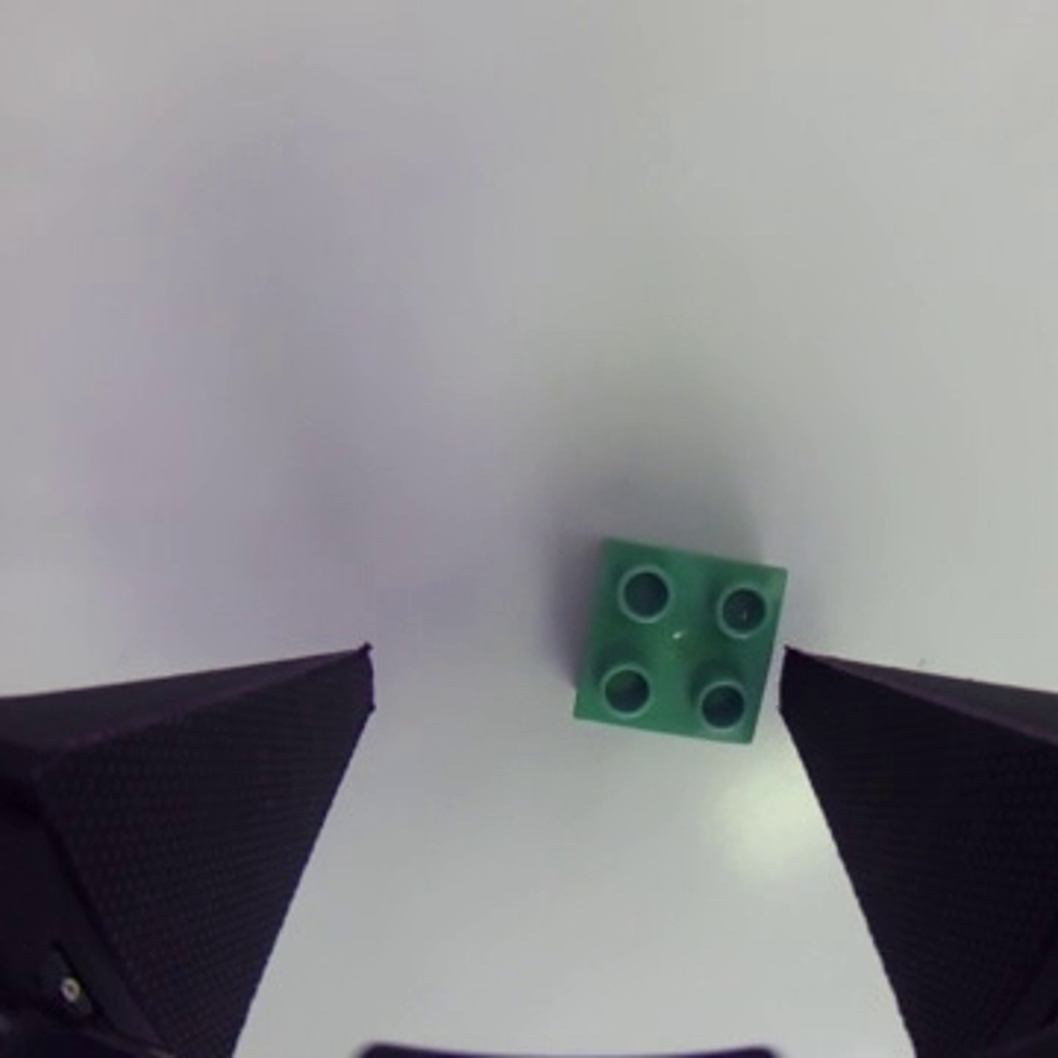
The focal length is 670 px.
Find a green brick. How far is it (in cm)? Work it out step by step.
Pixel: (680, 636)
Edges: (588, 626), (767, 660)
Size in pixels = sqrt((767 - 588)**2 + (660 - 626)**2) = 182 px
Physical size ~ 3.3 cm
Depth = focal length * physical size / size in pixels = 670 * 3.3 / 182 = 12.1 cm
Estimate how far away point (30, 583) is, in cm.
13.1
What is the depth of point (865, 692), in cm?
7.8
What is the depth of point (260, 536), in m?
0.130
